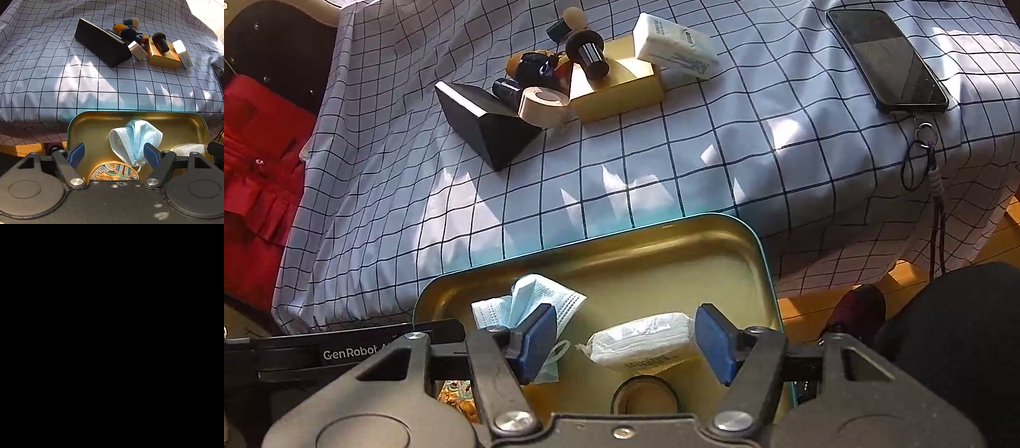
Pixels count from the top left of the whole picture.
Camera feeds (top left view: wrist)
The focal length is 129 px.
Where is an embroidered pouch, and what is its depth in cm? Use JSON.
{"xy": [114, 172], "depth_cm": 17.4}
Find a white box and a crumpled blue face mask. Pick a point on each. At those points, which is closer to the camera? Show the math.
White box: pixel (183, 53), depth ≈ 26.9 cm
Crumpled blue face mask: pixel (136, 138), depth ≈ 20.9 cm
Comparison: 20.9 < 26.9
Closer: crumpled blue face mask
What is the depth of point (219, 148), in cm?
11.9
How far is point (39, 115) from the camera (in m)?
0.225
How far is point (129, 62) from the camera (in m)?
0.292
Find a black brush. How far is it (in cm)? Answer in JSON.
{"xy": [160, 41], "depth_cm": 26.6}
